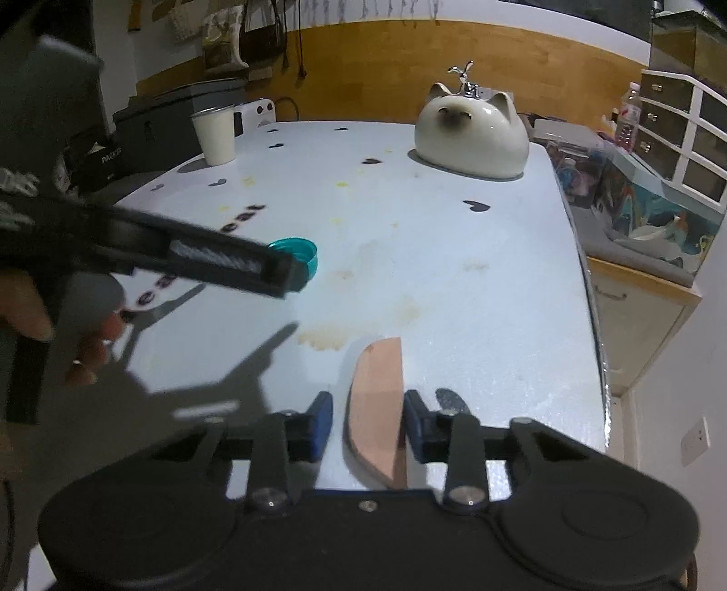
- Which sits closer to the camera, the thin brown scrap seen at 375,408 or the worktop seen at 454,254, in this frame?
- the thin brown scrap
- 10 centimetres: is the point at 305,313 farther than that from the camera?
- yes
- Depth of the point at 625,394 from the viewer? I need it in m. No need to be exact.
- 0.91 metres
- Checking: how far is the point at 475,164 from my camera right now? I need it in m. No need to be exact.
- 0.40 metres
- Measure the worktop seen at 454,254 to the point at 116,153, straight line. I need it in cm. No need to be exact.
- 193 centimetres
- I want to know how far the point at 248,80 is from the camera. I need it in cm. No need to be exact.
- 122 centimetres
